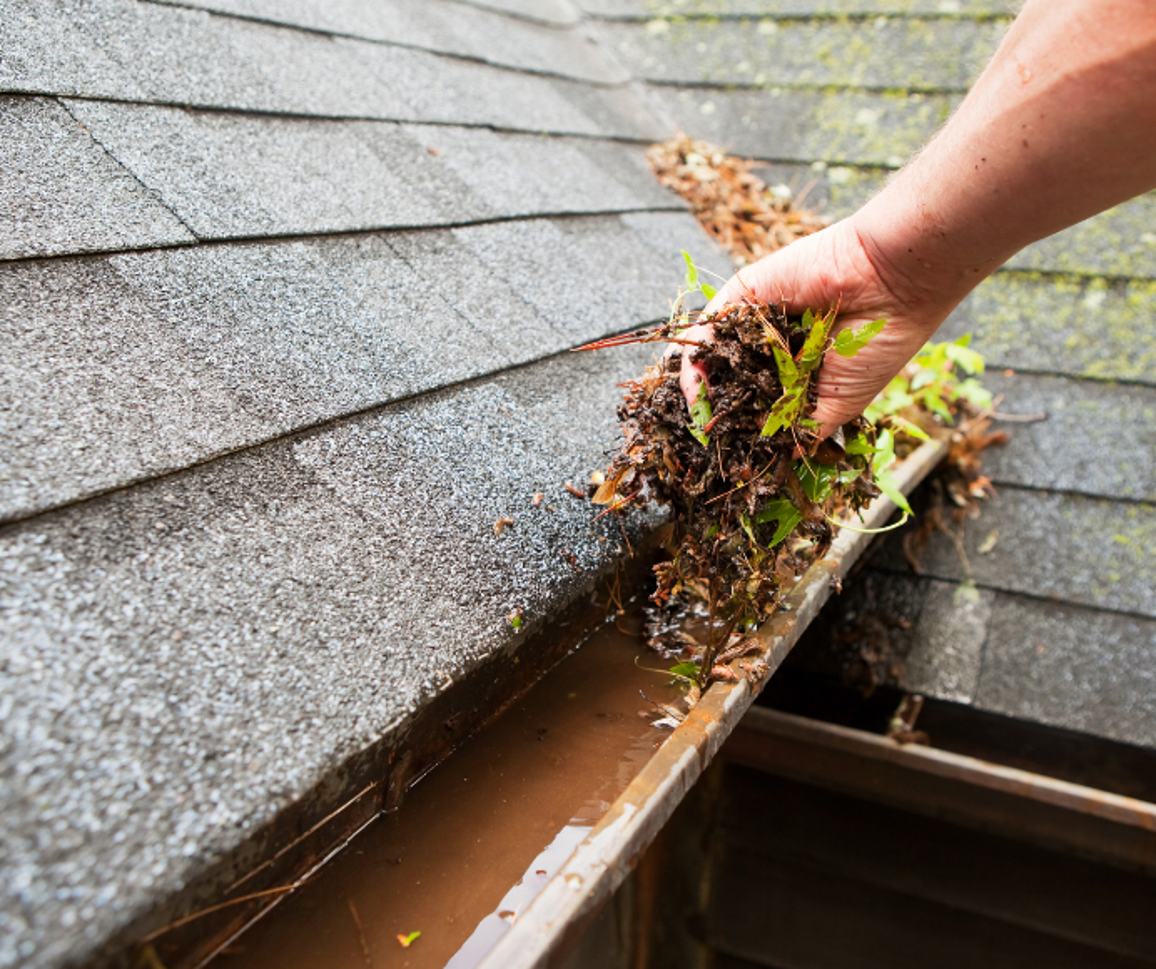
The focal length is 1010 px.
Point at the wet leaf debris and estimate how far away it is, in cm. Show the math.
Pixel: (740, 471)
Edges: (700, 685), (770, 304)
Span in the image = √((770 - 700)² + (685 - 304)²) = 387 px
Real span ≈ 19.2 cm
Distance = focal length × real span / span in the image = 1010 × 19.2 / 387 = 50.1 cm
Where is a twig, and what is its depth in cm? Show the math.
Pixel: (214, 909)
Edges: (141, 939), (296, 886)
Span in the image = √((296 - 141)² + (939 - 886)²) = 164 px
Real span ≈ 5.2 cm
Distance = focal length × real span / span in the image = 1010 × 5.2 / 164 = 32.0 cm
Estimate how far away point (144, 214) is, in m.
0.503
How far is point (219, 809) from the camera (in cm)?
33.6
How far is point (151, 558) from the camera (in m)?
0.384
